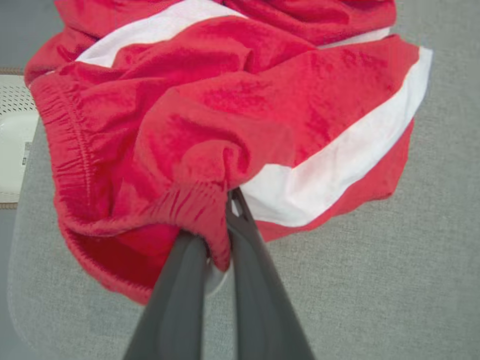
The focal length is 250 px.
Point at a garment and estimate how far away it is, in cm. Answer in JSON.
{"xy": [205, 96], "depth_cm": 14.6}
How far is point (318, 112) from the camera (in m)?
0.164
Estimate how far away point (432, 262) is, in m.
0.195
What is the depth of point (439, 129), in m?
0.206
